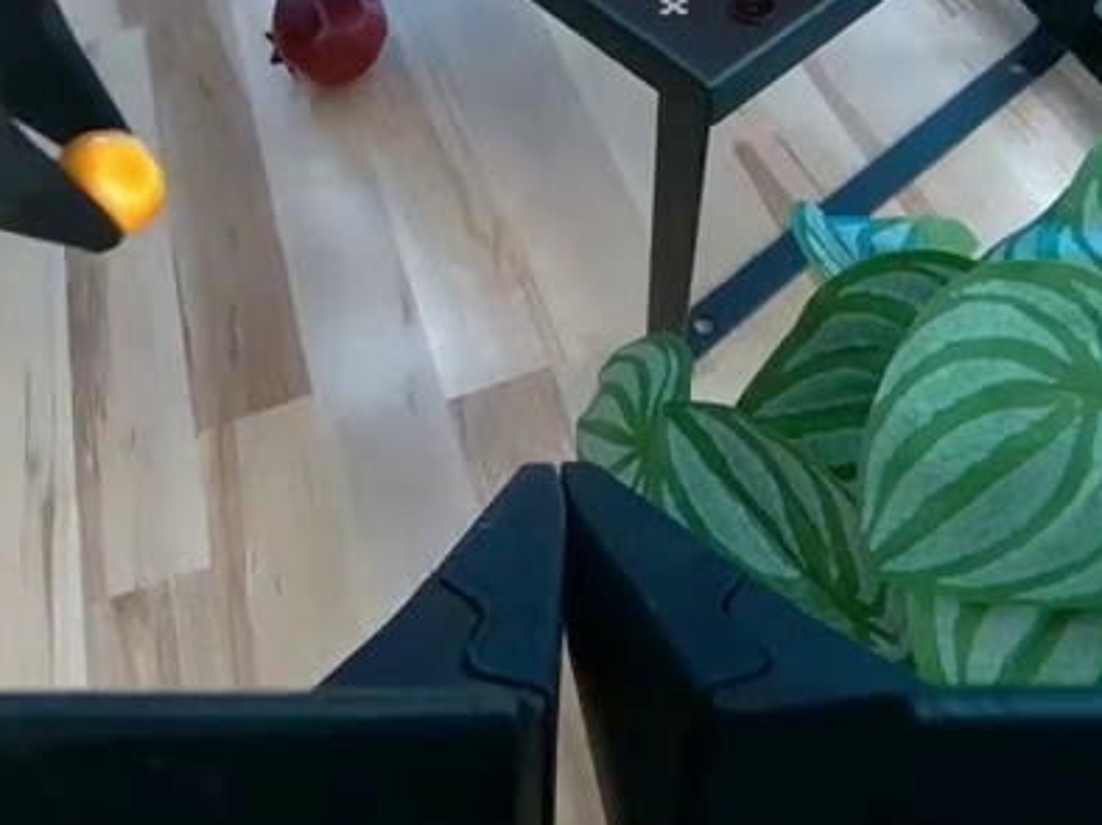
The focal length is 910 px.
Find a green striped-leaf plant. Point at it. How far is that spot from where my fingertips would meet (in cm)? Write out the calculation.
Where the fingertips would meet: at (574, 494), depth: about 10.9 cm
Green striped-leaf plant: at (1061, 440), depth: about 14.7 cm
Forward = object depth - fingertip depth = 14.7 - 10.9 = 3.8 cm
Right of the fingertips: about 8.3 cm
Down from the fingertips: about -0.2 cm
Straight-line distance = sqrt(forward^2 + right^2 + down^2) = sqrt(3.8^2 + 8.3^2 + (-0.2)^2) = 9.1 cm
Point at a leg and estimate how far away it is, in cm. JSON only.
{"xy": [681, 144], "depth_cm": 21.1}
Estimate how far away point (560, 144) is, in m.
0.368
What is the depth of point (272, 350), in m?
0.335
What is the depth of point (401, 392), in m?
0.319
